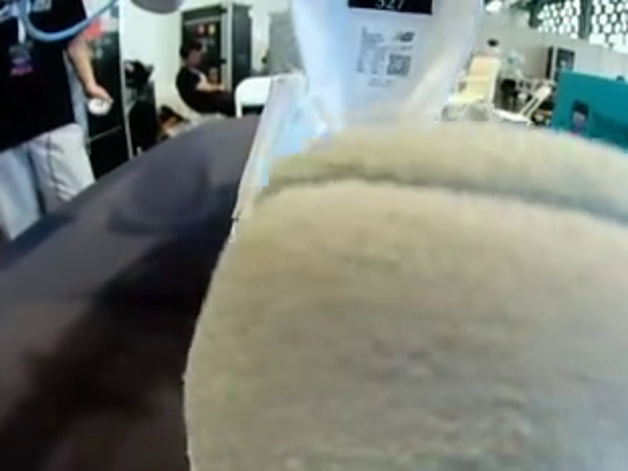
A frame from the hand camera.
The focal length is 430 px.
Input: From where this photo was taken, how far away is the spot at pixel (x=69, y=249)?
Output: 0.33 meters
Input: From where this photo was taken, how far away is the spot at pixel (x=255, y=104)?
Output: 2.17 meters
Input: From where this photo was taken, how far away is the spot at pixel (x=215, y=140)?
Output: 0.67 meters
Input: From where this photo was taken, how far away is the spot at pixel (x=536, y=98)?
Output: 3.59 meters
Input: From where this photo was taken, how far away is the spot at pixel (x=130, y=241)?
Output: 0.33 meters
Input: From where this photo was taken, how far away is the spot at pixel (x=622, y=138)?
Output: 0.37 meters
